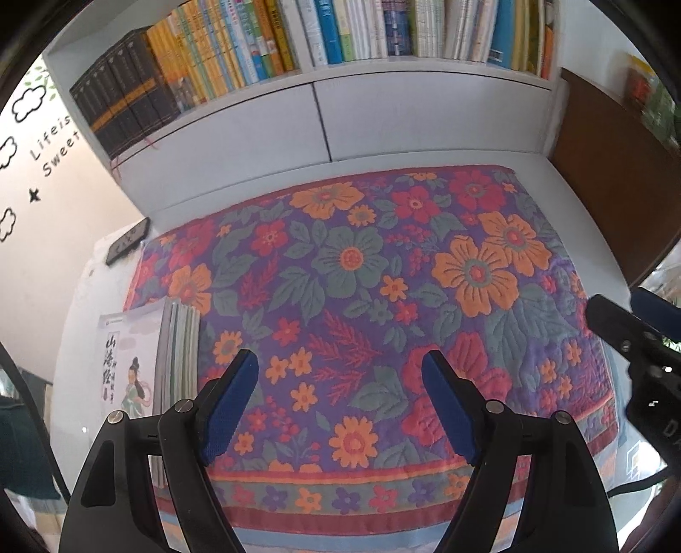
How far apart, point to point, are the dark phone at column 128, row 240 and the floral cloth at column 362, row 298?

approximately 570 mm

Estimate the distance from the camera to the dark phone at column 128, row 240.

approximately 474 mm

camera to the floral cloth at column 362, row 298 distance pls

approximately 301 mm

